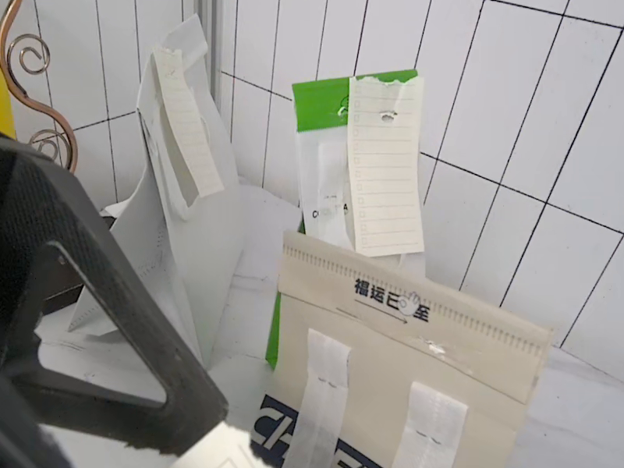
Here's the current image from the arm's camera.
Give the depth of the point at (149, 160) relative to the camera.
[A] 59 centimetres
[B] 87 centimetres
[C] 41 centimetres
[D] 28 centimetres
[C] 41 centimetres

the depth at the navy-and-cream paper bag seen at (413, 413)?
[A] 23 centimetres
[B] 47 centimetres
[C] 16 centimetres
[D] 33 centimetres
[A] 23 centimetres

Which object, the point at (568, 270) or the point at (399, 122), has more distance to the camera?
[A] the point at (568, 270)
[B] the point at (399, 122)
[A] the point at (568, 270)

